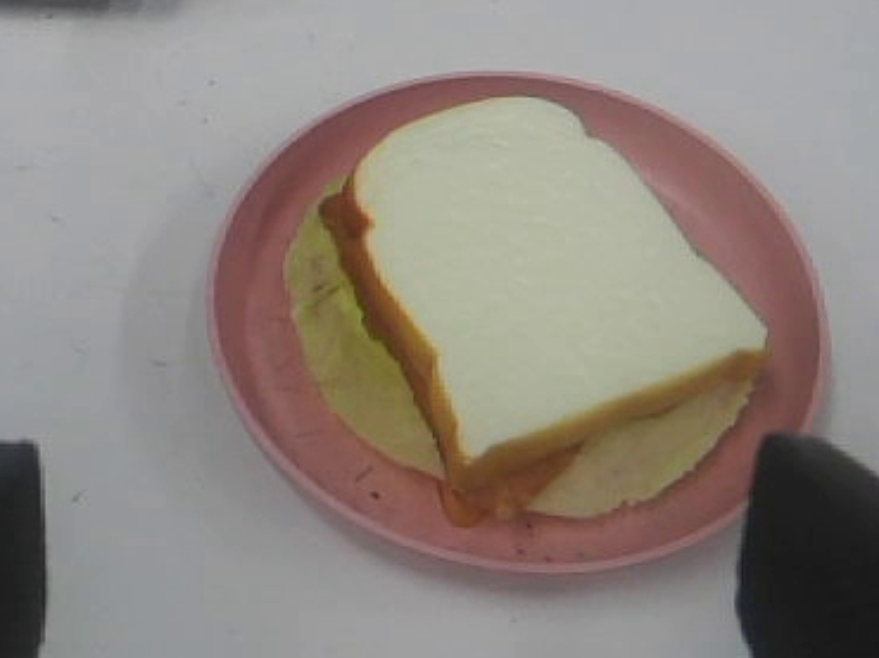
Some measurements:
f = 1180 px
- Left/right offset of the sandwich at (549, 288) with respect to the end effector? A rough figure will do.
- Probably 0.05 meters to the right.
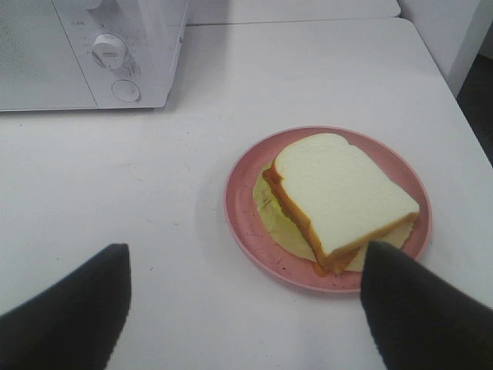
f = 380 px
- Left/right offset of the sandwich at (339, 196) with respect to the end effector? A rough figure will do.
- Probably 0.10 meters to the right.
